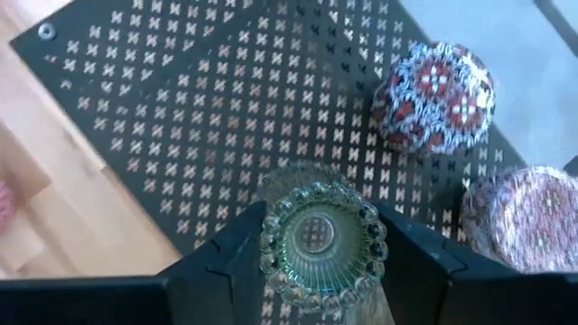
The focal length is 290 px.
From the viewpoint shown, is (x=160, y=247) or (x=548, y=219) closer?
(x=548, y=219)

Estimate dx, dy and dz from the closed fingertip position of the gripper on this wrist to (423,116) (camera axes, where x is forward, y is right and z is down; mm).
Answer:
(50, 60, -44)

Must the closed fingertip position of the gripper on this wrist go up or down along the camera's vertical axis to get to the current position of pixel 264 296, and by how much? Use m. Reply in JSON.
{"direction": "down", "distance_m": 0.066}

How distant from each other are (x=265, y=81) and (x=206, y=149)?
0.194ft

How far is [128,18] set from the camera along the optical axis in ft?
0.617

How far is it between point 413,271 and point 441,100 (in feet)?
0.385

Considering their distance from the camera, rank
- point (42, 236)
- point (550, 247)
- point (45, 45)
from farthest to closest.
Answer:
point (42, 236), point (45, 45), point (550, 247)

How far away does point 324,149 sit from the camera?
196mm

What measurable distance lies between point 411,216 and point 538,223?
6.7 centimetres

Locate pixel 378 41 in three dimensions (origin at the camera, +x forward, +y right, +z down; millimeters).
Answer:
(203, 60, -85)

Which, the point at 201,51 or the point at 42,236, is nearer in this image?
the point at 201,51

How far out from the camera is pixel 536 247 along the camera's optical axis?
0.159 meters

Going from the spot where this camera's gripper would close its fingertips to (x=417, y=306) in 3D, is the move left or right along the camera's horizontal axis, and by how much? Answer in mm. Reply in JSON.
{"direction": "right", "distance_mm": 20}

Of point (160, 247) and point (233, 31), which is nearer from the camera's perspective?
point (233, 31)

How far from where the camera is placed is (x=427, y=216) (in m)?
0.199

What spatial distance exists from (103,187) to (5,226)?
0.314 feet

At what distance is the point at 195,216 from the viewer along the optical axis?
185mm

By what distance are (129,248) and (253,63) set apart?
0.790ft

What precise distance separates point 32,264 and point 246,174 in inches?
10.87

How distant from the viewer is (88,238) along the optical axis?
303mm

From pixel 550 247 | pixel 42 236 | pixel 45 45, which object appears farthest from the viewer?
pixel 42 236

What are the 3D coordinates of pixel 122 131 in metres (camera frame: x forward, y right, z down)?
(0.184, -0.108, -0.020)

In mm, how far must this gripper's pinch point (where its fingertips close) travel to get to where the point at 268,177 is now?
83

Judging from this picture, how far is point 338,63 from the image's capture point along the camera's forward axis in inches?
7.87

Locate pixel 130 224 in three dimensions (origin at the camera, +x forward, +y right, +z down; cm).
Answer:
(30.8, -17.2, 6.4)

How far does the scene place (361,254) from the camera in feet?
0.301

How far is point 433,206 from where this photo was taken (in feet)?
0.655
